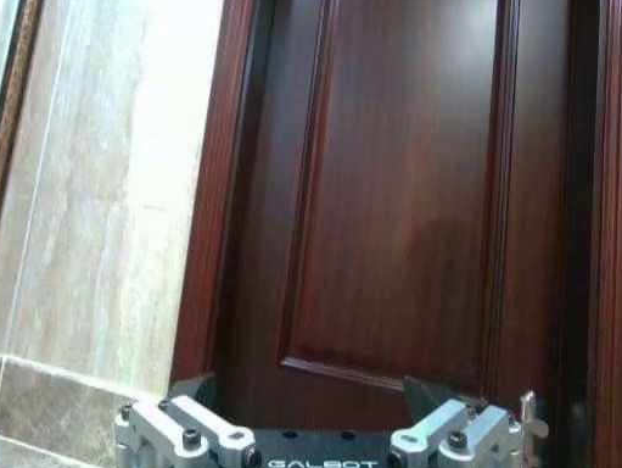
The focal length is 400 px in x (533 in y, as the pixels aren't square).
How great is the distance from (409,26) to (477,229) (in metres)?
0.376

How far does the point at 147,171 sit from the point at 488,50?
76.6 cm

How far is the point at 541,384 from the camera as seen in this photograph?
782 mm

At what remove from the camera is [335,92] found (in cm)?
91.5

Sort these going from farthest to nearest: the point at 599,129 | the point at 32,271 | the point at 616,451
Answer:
the point at 32,271, the point at 599,129, the point at 616,451

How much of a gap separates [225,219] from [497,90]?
0.614 metres

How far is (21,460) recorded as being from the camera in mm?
693

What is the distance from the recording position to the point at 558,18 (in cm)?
88.9

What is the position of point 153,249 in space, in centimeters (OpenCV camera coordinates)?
(-32.9, 2.4, 81.2)

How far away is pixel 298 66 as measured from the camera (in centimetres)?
93.0

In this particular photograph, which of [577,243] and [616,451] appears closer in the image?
[616,451]

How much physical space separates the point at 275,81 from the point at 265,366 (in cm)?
48.7

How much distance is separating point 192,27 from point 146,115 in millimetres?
176

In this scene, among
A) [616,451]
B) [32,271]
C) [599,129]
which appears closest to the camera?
[616,451]

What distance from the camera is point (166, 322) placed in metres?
0.786

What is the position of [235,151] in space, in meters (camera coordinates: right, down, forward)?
(-0.154, -0.125, 0.804)

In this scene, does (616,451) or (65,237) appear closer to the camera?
(616,451)

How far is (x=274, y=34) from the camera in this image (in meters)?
0.946

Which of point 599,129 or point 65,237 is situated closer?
point 599,129

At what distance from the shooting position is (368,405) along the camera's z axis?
0.804 metres

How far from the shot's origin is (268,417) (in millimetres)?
817

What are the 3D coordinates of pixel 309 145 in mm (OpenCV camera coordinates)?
(-3, -148, 901)

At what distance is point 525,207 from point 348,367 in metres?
0.439
